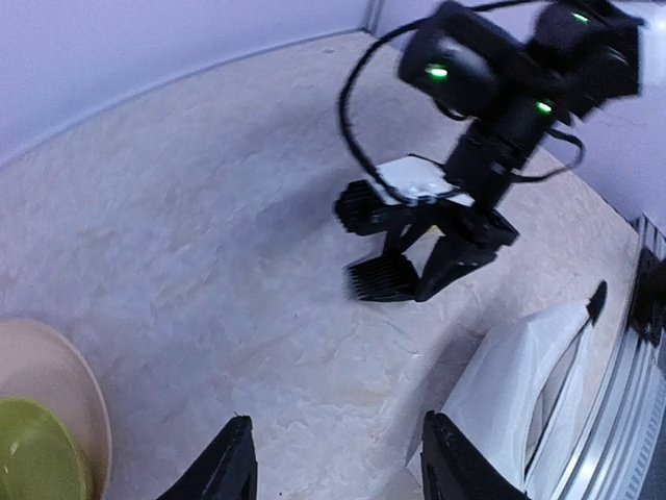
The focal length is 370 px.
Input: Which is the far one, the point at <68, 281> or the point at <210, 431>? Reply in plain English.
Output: the point at <68, 281>
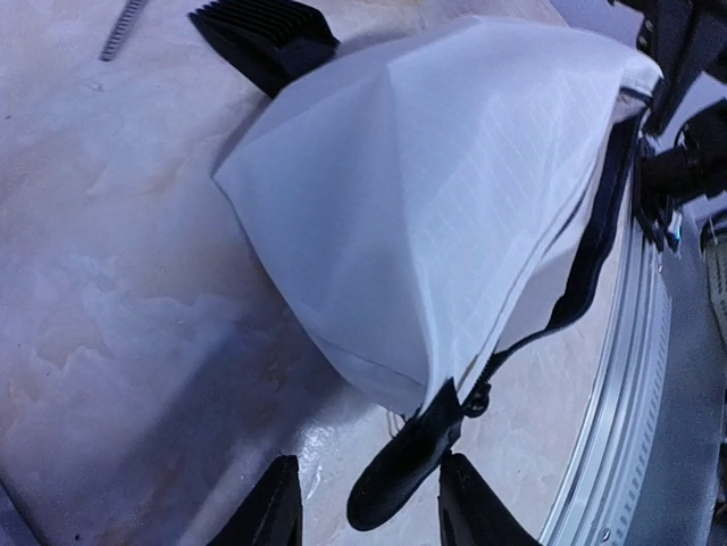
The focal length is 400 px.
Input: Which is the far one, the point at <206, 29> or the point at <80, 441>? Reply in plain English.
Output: the point at <206, 29>
